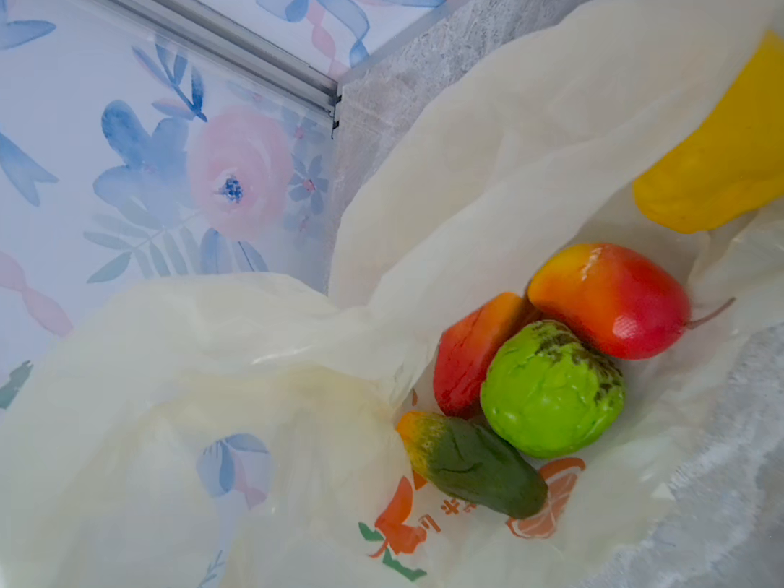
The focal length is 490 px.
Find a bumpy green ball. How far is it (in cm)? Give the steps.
Pixel: (556, 386)
Edge pixels: (513, 444), (585, 346)
Span in pixels = sqrt((585 - 513)^2 + (444 - 346)^2) = 122 px
Actual span ≈ 6.0 cm
Distance = focal length * actual span / span in pixels = 490 * 6.0 / 122 = 24.1 cm
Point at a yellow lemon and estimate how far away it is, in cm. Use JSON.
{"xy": [758, 147], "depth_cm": 19.7}
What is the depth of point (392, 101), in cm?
48.4
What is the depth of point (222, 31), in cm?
50.9
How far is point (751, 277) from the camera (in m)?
0.228
